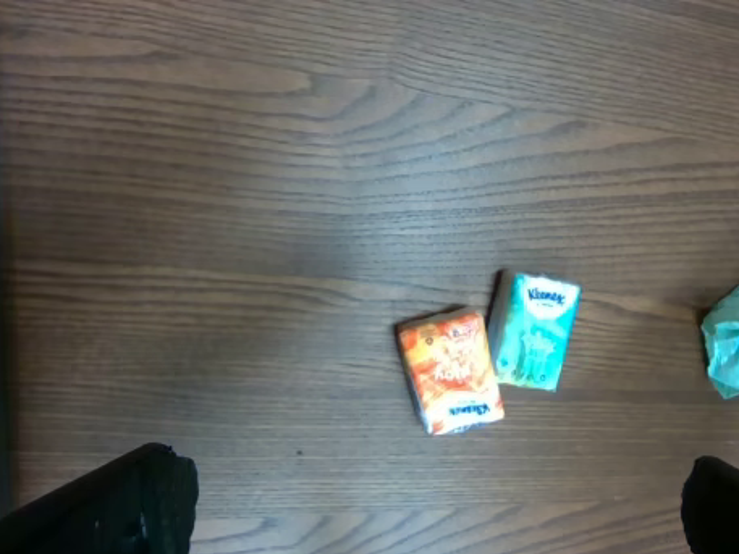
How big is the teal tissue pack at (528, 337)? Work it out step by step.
True size ~ 7.2 cm
Opposite edges: (519, 384), (541, 277)
Size in pixels = sqrt((541 - 519)**2 + (384 - 277)**2) = 109 px
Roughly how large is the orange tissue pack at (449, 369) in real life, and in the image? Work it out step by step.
True size ~ 7.6 cm
Opposite edges: (437, 315), (463, 428)
Size in pixels = sqrt((463 - 437)**2 + (428 - 315)**2) = 116 px
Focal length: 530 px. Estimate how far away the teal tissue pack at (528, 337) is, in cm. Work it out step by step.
Distance = focal length * true size / size in pixels = 530 * 7.2 / 109 = 35.0 cm
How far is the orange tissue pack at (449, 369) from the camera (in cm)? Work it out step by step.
Distance = focal length * true size / size in pixels = 530 * 7.6 / 116 = 34.7 cm
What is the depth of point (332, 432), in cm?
34.6
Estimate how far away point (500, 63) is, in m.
0.339
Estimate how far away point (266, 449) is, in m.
0.337
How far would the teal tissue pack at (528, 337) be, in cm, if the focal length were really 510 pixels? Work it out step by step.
Distance = focal length * true size / size in pixels = 510 * 7.2 / 109 = 33.7 cm
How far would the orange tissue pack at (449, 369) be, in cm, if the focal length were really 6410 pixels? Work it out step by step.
Distance = focal length * true size / size in pixels = 6410 * 7.6 / 116 = 420.0 cm
